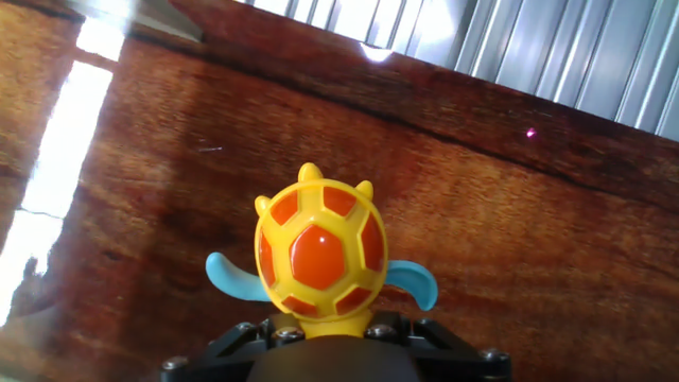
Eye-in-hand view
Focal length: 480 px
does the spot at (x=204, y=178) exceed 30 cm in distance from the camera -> yes
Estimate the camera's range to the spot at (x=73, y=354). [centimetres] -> 47.7 cm
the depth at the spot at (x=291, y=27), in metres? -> 0.450 m
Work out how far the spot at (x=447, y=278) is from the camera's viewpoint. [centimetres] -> 46.0 cm
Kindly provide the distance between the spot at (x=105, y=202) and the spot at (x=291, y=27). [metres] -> 0.245 m
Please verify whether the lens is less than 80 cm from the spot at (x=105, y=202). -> yes
